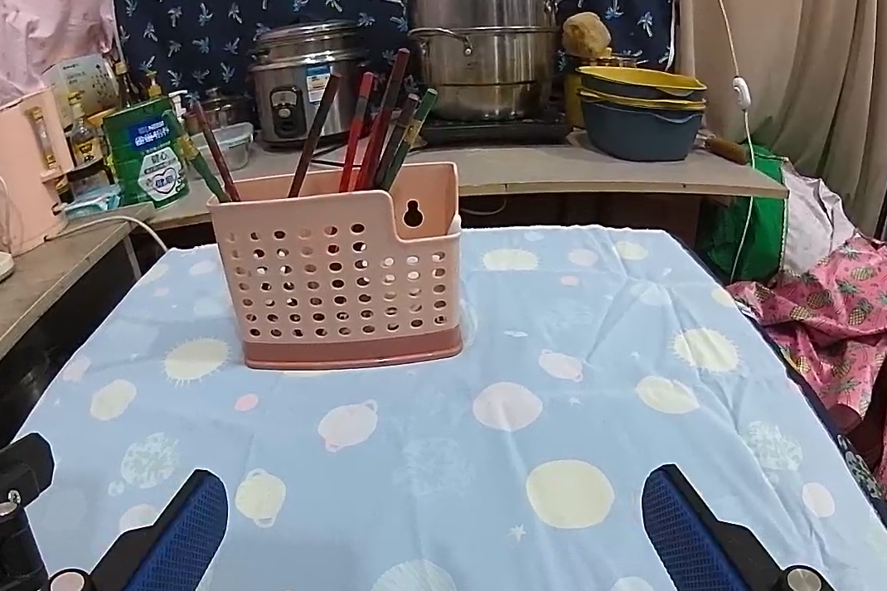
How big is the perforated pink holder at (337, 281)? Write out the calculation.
Physical span ≈ 17.8 cm
Edges: (225, 274), (459, 261)
Span in the image = sqrt((459 - 225)^2 + (274 - 261)^2) = 234 px
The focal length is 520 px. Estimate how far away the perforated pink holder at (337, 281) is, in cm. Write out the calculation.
Depth = focal length * physical span / span in the image = 520 * 17.8 / 234 = 39.6 cm
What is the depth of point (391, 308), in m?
0.394
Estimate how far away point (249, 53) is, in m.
1.108
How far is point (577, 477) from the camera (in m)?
0.299
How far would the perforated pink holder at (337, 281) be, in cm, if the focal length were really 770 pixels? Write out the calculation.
Depth = focal length * physical span / span in the image = 770 * 17.8 / 234 = 58.6 cm
